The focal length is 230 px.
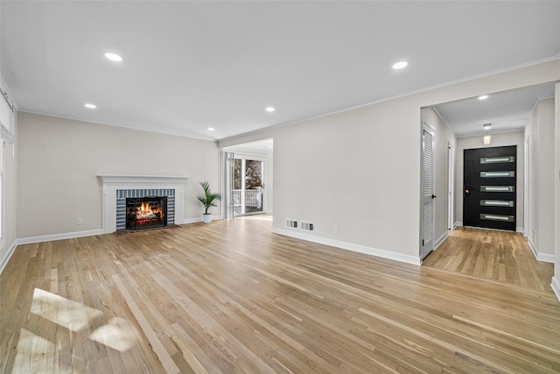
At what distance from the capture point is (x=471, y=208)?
243 inches

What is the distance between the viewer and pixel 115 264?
3.31 m

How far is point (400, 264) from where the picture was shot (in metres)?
3.39

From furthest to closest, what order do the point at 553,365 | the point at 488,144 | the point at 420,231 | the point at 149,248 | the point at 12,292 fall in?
the point at 488,144 > the point at 149,248 > the point at 420,231 > the point at 12,292 > the point at 553,365

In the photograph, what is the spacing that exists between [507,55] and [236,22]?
2.76 m

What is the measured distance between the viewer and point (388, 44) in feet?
7.29

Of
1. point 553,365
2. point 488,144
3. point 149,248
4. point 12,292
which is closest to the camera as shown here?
point 553,365

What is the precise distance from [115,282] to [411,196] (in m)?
4.09

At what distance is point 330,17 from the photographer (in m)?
1.89

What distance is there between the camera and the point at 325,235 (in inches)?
177

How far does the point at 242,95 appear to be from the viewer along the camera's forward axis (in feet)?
11.6

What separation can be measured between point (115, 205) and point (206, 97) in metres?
3.70

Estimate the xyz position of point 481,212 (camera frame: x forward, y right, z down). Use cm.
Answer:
(603, 526, 66)

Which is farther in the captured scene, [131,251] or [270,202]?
[270,202]

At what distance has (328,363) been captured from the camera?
59.9 inches

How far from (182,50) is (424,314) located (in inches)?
136

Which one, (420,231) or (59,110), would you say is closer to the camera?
(420,231)

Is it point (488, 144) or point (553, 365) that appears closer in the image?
point (553, 365)

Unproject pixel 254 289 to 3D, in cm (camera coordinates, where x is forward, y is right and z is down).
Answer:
(257, -29, 114)

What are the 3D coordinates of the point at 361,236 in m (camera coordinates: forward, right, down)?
(3.96, 1.40, 0.84)

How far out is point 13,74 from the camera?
2.90 meters

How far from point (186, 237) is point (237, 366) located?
12.7 feet

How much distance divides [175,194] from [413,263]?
5.80 meters
